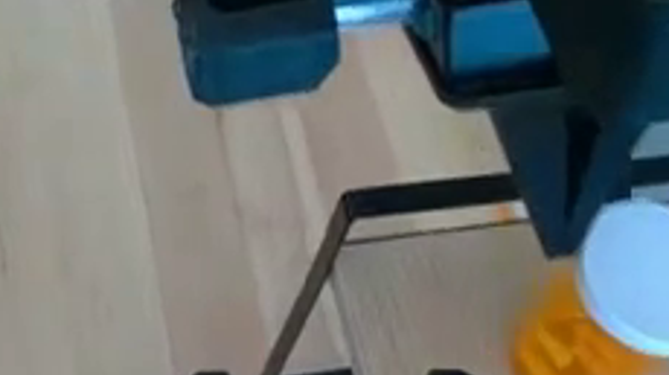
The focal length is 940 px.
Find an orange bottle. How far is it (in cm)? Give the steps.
Position in the image: (629, 309)
Edges: (569, 265), (664, 359)
Size in the image = √((664 - 569)² + (359 - 265)²) = 134 px
True size ≈ 3.6 cm
Depth = focal length × true size / size in the image = 940 × 3.6 / 134 = 25.3 cm
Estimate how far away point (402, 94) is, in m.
0.544
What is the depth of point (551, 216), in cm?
25.3
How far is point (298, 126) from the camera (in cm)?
52.4
